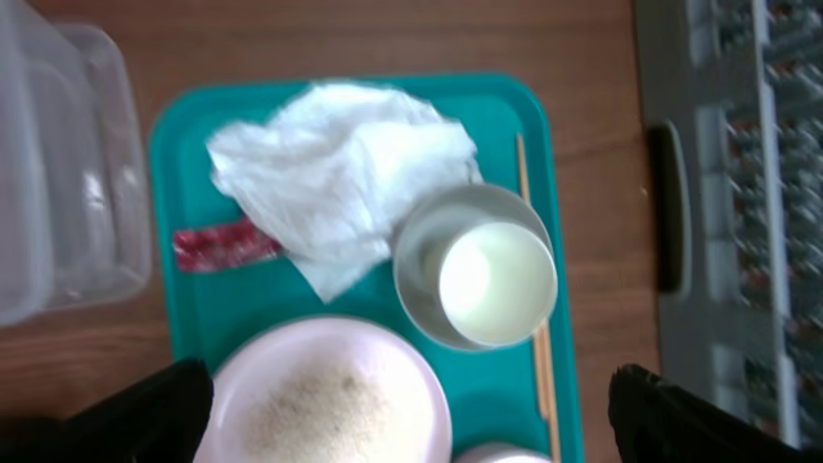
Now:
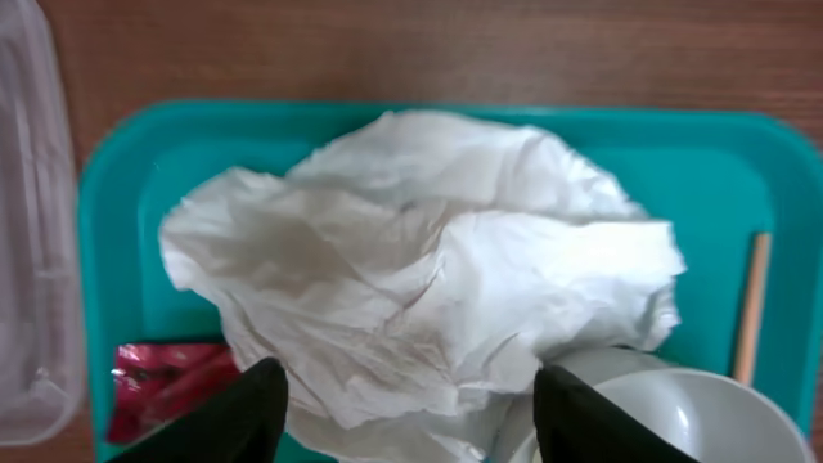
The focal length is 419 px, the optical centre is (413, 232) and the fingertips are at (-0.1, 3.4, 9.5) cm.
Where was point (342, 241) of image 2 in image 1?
[300, 150]
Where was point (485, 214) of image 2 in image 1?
[372, 127]
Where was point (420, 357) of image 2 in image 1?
[349, 197]
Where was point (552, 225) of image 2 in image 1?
[405, 126]
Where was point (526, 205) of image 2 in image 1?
[393, 123]
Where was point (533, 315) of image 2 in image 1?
[405, 179]
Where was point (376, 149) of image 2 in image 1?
[312, 104]
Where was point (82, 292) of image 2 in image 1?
[154, 203]
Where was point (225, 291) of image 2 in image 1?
[241, 179]
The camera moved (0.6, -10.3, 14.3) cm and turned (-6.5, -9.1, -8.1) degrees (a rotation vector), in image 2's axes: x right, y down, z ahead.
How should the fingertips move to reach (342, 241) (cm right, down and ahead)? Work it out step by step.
Same point in image 1: (300, 150)
Lens distortion: small
With the camera's turn undone = (300, 150) rotated by (6.5, 9.1, 8.1) degrees = (382, 92)
Parallax in y = 92 - 241 = -149 px
Pixels from centre = 92 - 232 = -140 px
Depth = (focal length × move down - pixels from centre × move ahead) / parallax = (419 × (-10.3) - (-140) × 14.3) / (-149) = (-4315.7 - (-2002)) / (-149) = -2313.7 / (-149) = 15.5 cm
Right of the camera = (x - centre x) × depth / focal length = (342 - 413) × 15.5 / 419 = -2.6 cm
Down from the camera = (y - centre y) × depth / focal length = (241 - 232) × 15.5 / 419 = 0.3 cm
From the fingertips = (right, down, depth) - fingertips = (-2.6, 0.3, 15.5) - (-0.1, 3.4, 9.5) = (-2.5, -3.1, 6.0) cm
Would the fingertips close on that exact spot? no
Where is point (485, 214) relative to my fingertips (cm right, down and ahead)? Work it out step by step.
Same point in image 1: (372, 127)
Lens distortion: small
With the camera's turn undone = (372, 127) rotated by (6.5, 9.1, 8.1) degrees = (458, 75)
Parallax in y = 75 - 214 = -139 px
Pixels from centre = 75 - 232 = -157 px
Depth = (focal length × move down - pixels from centre × move ahead) / parallax = (419 × (-10.3) - (-157) × 14.3) / (-139) = (-4315.7 - (-2245.1)) / (-139) = -2070.6 / (-139) = 14.9 cm
Right of the camera = (x - centre x) × depth / focal length = (485 - 413) × 14.9 / 419 = 2.6 cm
Down from the camera = (y - centre y) × depth / focal length = (214 - 232) × 14.9 / 419 = -0.6 cm
From the fingertips = (right, down, depth) - fingertips = (2.6, -0.6, 14.9) - (-0.1, 3.4, 9.5) = (2.7, -4.0, 5.4) cm
Would the fingertips close on that exact spot? no
